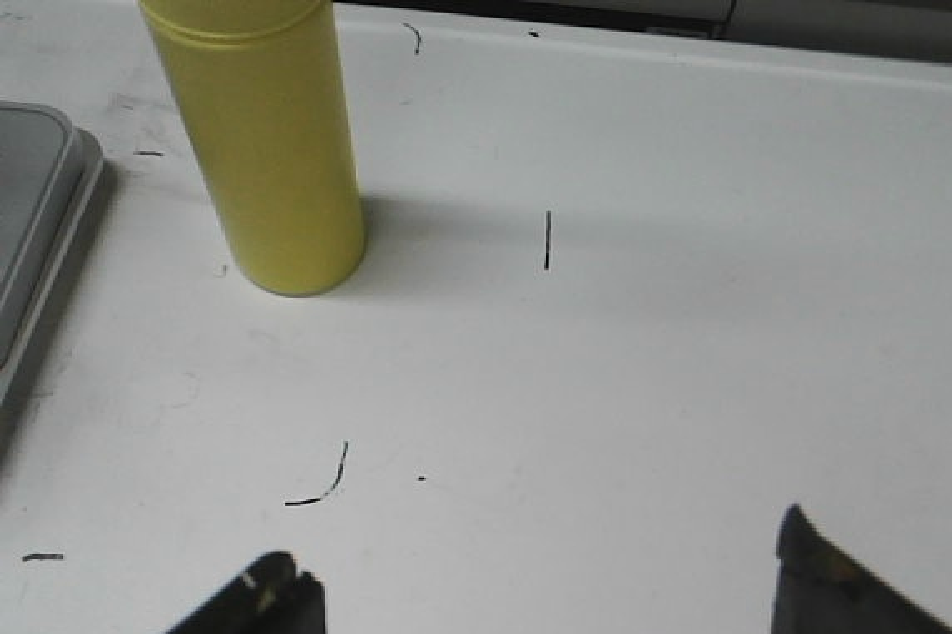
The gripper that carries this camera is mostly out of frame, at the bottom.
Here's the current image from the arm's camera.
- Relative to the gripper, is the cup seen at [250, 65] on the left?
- Yes
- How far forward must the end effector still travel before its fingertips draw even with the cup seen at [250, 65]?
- Approximately 0.195 m
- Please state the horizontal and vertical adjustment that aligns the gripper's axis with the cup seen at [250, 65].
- 0.096 m to the left, 0.072 m up
